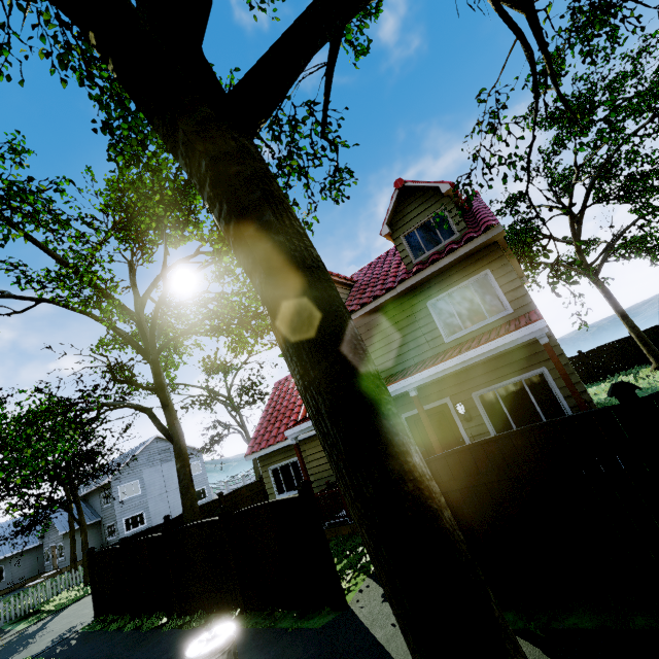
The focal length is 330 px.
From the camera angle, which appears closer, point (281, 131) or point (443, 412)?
point (281, 131)

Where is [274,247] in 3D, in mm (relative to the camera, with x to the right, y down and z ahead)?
(-333, -494, 1989)

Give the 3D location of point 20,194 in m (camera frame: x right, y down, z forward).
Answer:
(-7.96, -3.48, 8.48)

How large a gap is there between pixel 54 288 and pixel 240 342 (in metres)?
7.82

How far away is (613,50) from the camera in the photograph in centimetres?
842

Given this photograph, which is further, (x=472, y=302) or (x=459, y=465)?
(x=472, y=302)

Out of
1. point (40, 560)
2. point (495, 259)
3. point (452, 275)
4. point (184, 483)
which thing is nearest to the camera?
point (495, 259)

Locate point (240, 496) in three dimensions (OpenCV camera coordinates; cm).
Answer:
(-477, 896, 1764)

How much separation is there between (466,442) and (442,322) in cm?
354

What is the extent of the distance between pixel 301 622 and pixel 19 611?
2235 centimetres

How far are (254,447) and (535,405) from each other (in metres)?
11.5

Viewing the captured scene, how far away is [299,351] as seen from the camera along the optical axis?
2092 millimetres

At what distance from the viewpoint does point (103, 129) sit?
19.5 ft

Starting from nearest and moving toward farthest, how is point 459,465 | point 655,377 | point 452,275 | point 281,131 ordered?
point 459,465, point 281,131, point 452,275, point 655,377

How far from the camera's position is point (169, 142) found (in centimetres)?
190

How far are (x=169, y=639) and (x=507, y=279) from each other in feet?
40.1

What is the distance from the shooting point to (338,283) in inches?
517

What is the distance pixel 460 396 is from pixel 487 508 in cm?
520

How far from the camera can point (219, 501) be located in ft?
54.9

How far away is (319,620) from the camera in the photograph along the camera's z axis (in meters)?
5.95

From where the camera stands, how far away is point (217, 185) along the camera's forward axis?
185 cm

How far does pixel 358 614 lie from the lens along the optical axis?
564 cm

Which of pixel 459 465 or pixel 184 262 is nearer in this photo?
pixel 459 465
